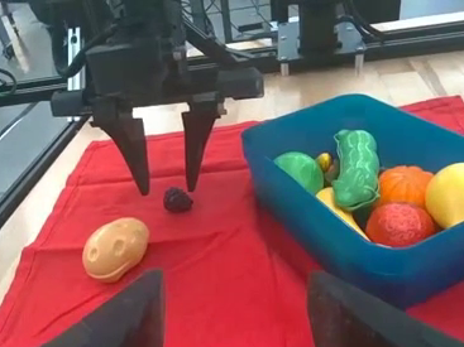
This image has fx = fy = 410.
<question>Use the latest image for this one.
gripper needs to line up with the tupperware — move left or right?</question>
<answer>Right</answer>
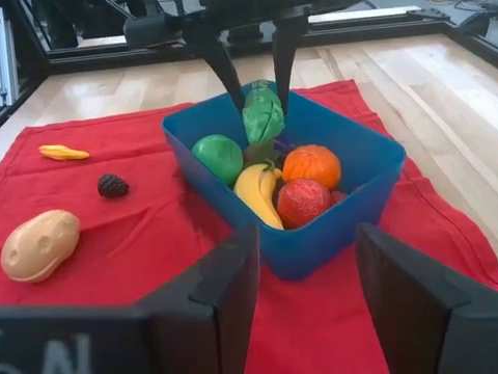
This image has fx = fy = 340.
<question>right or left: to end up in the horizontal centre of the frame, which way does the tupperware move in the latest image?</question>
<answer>Left</answer>
